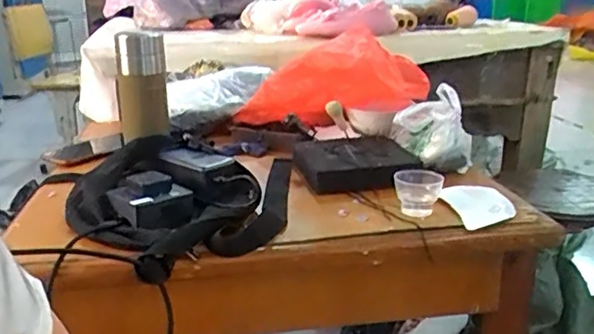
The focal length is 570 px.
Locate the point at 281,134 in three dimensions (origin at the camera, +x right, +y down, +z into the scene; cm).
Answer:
(-2.4, -5.0, 88.8)

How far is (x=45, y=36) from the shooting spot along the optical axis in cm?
251.6

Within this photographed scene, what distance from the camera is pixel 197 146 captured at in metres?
0.748

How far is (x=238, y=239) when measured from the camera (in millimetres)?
582

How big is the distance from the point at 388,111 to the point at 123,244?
0.463 metres

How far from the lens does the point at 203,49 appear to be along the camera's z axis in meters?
1.138

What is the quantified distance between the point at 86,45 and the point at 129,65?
1.111ft

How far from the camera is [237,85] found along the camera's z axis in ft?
3.426

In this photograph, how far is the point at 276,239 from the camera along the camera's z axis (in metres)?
0.593

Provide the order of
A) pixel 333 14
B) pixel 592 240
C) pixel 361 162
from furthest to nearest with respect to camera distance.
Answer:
pixel 592 240 > pixel 333 14 > pixel 361 162

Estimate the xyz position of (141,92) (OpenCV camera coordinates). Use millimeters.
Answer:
(-224, -107, 820)

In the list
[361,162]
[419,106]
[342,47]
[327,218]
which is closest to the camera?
[327,218]

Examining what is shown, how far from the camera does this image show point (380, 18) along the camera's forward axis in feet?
3.960

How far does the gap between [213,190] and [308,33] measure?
63.7 centimetres

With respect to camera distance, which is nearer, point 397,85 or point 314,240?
point 314,240

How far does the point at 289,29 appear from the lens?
1.241 metres

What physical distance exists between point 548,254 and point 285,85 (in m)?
0.685

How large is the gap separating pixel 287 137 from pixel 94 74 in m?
0.478

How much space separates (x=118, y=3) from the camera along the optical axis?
6.155 feet

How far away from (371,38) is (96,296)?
0.578 meters

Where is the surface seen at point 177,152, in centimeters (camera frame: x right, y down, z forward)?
(-15.9, -1.9, 75.4)

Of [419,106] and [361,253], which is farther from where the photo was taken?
[419,106]

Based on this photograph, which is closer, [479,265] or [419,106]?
[479,265]
